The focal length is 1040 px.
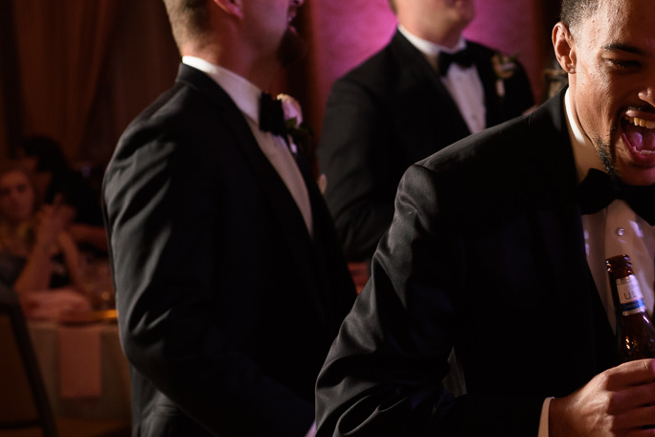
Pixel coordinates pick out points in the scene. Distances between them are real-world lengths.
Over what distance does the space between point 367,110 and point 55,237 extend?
185 cm

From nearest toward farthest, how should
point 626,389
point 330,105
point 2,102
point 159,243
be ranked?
point 626,389
point 159,243
point 330,105
point 2,102

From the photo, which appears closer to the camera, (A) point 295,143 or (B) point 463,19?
(A) point 295,143

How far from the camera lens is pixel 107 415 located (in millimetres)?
4052

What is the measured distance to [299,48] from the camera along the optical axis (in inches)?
95.9

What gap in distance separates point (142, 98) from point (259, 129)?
606 centimetres

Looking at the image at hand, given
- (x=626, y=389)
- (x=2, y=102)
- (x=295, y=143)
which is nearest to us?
(x=626, y=389)

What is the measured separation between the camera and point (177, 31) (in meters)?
2.37

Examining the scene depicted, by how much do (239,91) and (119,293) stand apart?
0.52 m

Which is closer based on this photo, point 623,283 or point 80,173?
point 623,283

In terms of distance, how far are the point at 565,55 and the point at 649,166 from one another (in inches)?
8.0

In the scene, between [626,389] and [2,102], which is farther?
[2,102]

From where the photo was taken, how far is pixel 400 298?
139 centimetres

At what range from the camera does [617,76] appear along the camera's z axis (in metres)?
1.33

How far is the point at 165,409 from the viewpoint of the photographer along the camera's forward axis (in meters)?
2.16

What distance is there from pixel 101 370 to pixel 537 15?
4.39 metres

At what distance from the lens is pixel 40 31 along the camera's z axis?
8.00 m

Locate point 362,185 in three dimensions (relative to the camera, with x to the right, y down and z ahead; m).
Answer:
(0.11, -0.10, 3.18)

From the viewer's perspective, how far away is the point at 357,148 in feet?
10.7

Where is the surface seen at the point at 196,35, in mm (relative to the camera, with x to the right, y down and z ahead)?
(-287, -403, 2328)

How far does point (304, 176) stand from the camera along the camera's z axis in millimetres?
2397

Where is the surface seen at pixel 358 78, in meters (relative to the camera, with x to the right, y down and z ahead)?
(0.10, -0.46, 3.39)

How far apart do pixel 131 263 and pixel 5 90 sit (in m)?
6.30
